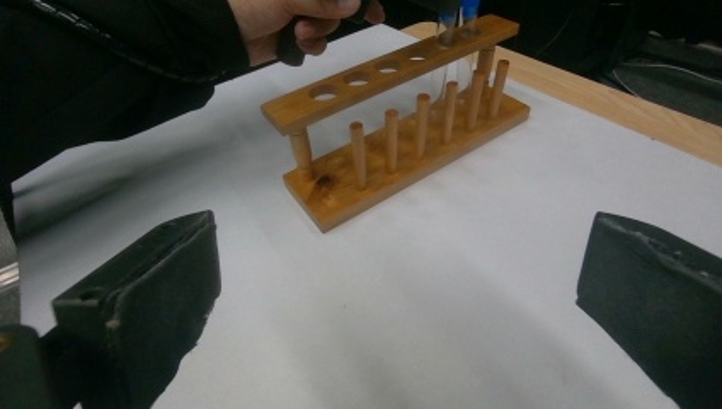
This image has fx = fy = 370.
**What is the distance between the camera and the point at [591, 154]? (in centimetres) Roughly is fine. Say it as you would aloud.**
Thirty-three centimetres.

**I'd like the distance from the camera to the point at [302, 195]. (in centimetres) Roughly is fine. Say it as you would aloud.**
Thirty centimetres.

**Can you tell how far the point at [281, 236] is from the camera? (in centimetres) Roughly is fine. Say it as you would aloud.**
Twenty-nine centimetres.

**The point at [426, 17] or the point at [474, 292], which one's closer?**
The point at [474, 292].

**How far are the point at [426, 17] and the point at [634, 196] from each other? (in centimetres) Roughly is fine. Say it as you would aloud.**
One hundred forty-two centimetres.

**What's the distance to the point at [276, 50] from the camera position? (in centimetres) Roughly is fine. Say it as you would aloud.**
Thirty-one centimetres.

**what is distance of the point at [634, 196] to the camera
(in centimetres) Roughly is fine. Say it as you would aloud.**
Twenty-nine centimetres.

**How far is the point at [474, 292] away from the point at [281, 236]? (in centimetres) Roughly is fine. Say it as you would aloud.**
Fifteen centimetres.

